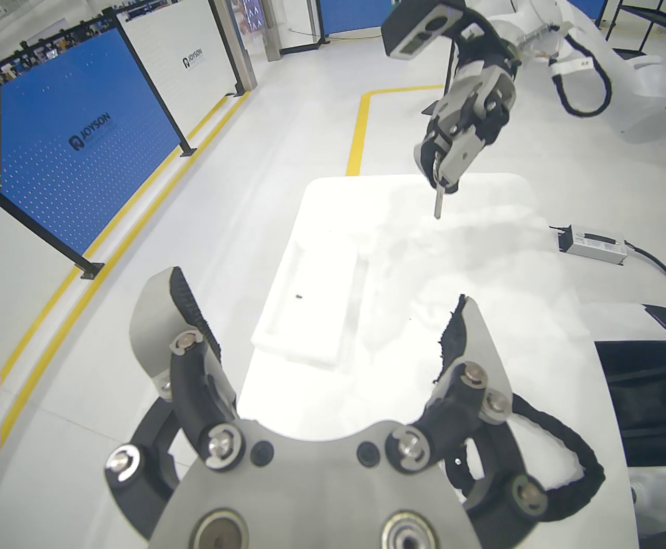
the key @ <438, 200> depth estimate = 0.235 m.
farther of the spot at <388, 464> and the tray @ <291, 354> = The tray @ <291, 354>.
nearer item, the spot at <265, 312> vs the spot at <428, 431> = The spot at <428, 431>.
